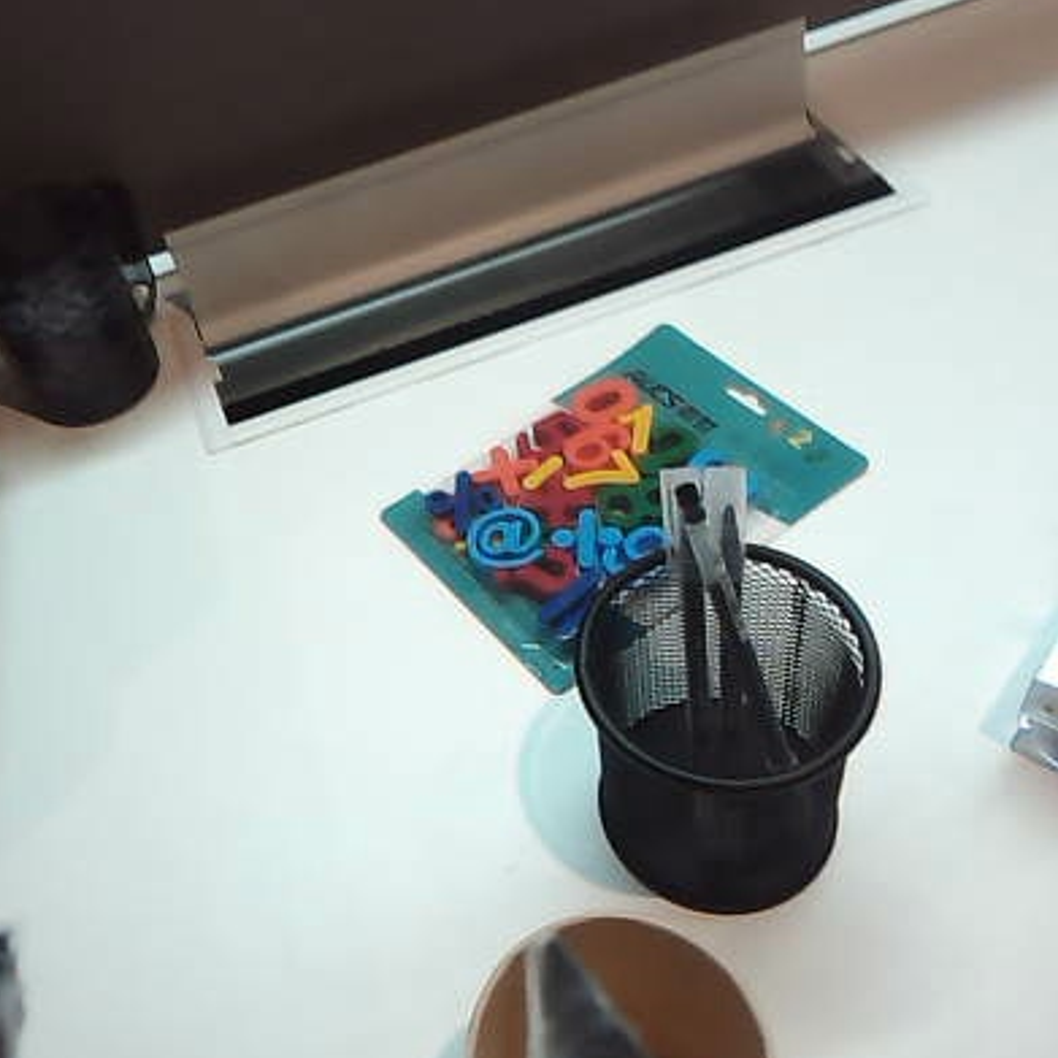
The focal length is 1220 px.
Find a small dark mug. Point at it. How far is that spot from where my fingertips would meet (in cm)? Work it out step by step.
Where the fingertips would meet: pixel (271, 988), depth ≈ 9.5 cm
Small dark mug: pixel (58, 299), depth ≈ 59.5 cm
Ahead = object depth − fingertip depth = 59.5 − 9.5 = 50.0 cm
Right of the fingertips ≈ -15.2 cm
Down from the fingertips ≈ -13.3 cm
Straight-line distance = √(ahead² + right² + down²) = √(50.0² + (-15.2)² + (-13.3)²) = 53.9 cm
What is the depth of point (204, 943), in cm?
45.0
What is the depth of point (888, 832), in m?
0.432
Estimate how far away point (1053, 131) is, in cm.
65.8
